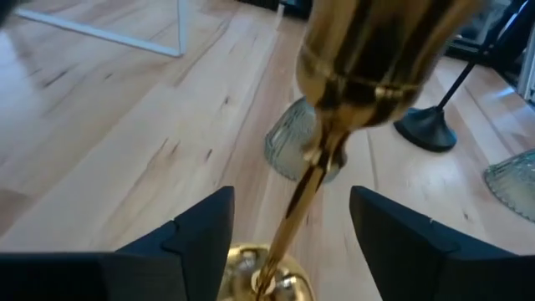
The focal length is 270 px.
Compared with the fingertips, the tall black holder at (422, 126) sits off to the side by 155 mm right.
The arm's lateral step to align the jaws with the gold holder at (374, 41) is 8 mm right.
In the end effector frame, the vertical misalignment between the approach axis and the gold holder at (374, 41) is 58 mm up.
